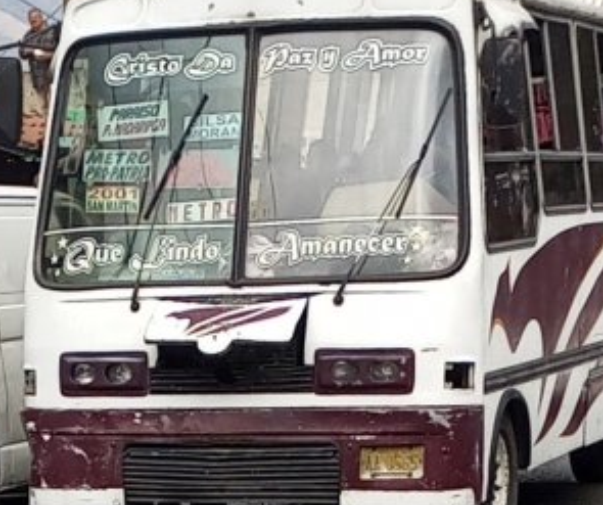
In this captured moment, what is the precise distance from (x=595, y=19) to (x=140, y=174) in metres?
3.62

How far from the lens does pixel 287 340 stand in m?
9.84

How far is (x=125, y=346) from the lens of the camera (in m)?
10.2

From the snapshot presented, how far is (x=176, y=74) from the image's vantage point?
1052 cm

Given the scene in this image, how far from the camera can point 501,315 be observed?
1053cm

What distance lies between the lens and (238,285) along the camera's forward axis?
10129 millimetres

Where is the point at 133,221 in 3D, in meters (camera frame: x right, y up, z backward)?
(-0.82, 0.15, -10.42)

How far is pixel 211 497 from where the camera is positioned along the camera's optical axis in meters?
10.1

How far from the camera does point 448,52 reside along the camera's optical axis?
10.3 meters

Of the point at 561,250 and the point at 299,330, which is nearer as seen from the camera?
the point at 299,330

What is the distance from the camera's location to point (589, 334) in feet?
41.6

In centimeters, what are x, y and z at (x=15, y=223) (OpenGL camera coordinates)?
(-188, 19, -1391)

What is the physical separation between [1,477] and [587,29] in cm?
446

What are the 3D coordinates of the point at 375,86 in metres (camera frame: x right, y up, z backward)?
(0.36, 0.80, -10.30)

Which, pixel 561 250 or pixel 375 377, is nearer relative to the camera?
pixel 375 377

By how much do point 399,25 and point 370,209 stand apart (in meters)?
0.94

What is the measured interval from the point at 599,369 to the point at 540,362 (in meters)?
1.63

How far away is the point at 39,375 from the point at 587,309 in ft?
12.0

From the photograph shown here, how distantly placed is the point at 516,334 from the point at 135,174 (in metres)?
2.11

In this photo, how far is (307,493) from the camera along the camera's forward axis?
9.98 metres
